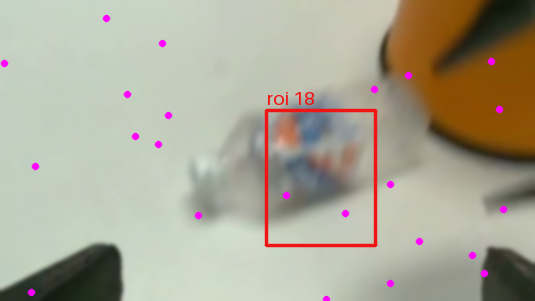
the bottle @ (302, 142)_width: 4 inches
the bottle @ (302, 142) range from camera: 19 inches
